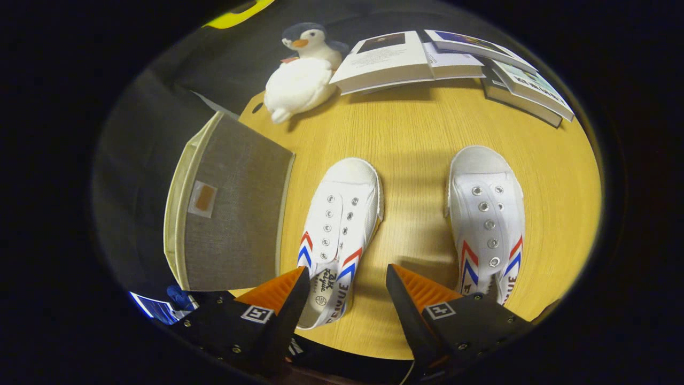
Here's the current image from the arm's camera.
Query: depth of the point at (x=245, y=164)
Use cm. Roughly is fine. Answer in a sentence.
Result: From where the picture was taken, the point at (x=245, y=164) is about 21 centimeters away.
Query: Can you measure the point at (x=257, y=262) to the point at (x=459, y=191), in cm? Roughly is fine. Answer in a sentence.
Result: The vector from the point at (x=257, y=262) to the point at (x=459, y=191) has a length of 28 centimeters.
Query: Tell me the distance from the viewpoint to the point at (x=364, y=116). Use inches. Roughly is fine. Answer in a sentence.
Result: The camera sees the point at (x=364, y=116) at a depth of 11 inches.
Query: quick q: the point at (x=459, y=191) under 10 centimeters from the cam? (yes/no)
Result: no
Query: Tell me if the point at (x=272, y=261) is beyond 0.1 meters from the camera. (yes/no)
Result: yes
